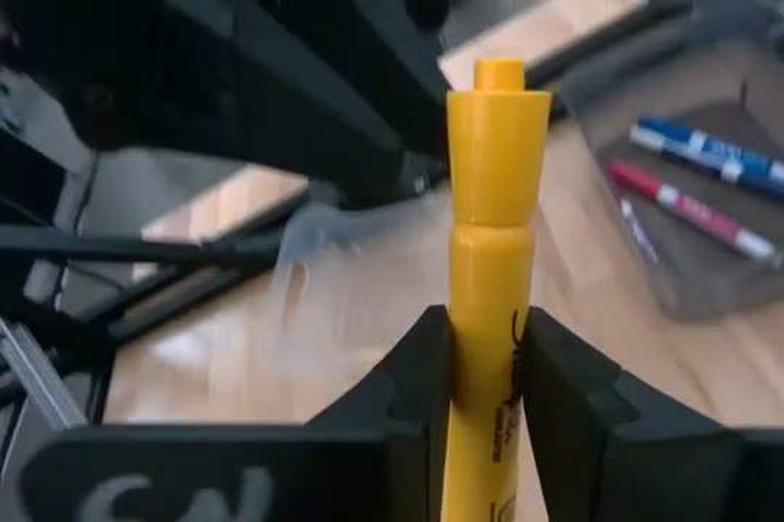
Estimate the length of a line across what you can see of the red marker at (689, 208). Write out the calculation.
True size ≈ 13.4 cm
Endpoints: (612, 165), (780, 260)
Size in the image = √((780 − 612)² + (260 − 165)²) = 193 px
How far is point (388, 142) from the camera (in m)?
0.086
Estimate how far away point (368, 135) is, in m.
0.086
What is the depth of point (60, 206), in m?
2.618
